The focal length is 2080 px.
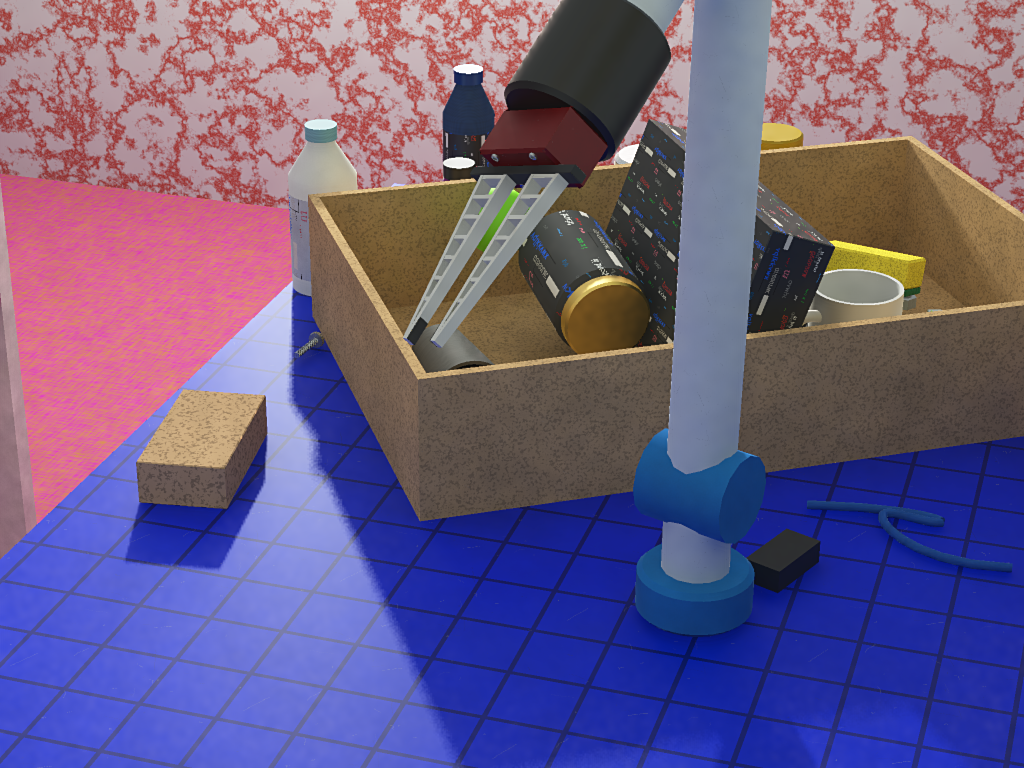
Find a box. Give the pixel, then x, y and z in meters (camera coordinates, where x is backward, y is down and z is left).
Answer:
(202,449), at (-1.614, 0.051, 0.240)

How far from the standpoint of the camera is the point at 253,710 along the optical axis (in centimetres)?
136.2

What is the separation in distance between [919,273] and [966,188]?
14.9 cm

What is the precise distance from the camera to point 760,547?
59.84 inches

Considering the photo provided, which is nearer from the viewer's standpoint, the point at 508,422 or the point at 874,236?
the point at 508,422

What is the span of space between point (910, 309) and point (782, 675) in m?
0.636

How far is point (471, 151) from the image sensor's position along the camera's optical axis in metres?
2.125

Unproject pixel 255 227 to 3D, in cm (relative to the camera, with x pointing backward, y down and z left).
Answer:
(-455.4, -34.2, 56.0)

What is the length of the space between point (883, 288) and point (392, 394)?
43.9 centimetres

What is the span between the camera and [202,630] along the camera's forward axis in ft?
4.751

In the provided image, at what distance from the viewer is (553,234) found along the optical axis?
1.800m

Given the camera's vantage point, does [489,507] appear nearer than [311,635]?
No

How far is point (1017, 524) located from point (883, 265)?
0.299 meters

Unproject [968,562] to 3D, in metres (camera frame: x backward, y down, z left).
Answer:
(-1.527, 0.131, -0.334)

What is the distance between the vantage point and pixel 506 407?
61.72 inches

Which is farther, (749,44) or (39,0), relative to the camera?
(39,0)

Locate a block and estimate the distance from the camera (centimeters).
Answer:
[784,559], 150.5 centimeters

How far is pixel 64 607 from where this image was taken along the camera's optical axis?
4.836ft

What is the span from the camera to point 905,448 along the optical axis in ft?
5.552
